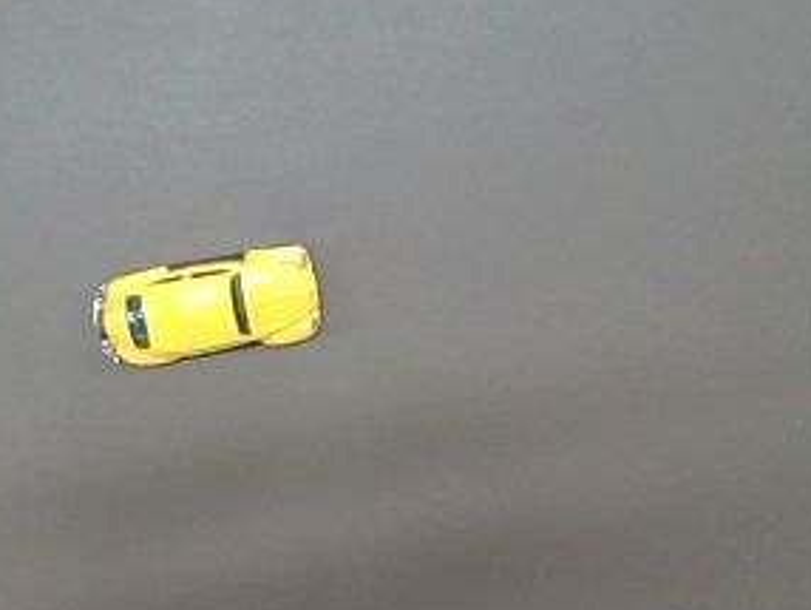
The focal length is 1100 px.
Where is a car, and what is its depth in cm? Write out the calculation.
Location: (205, 302)
Edges: (98, 326), (319, 289)
Size in the image = √((319 - 98)² + (326 - 289)²) = 224 px
Physical size ≈ 10.8 cm
Distance = focal length · physical size / size in the image = 1100 · 10.8 / 224 = 53.0 cm
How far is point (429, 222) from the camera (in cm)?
54.2
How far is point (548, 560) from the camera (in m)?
0.581
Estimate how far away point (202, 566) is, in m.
0.580
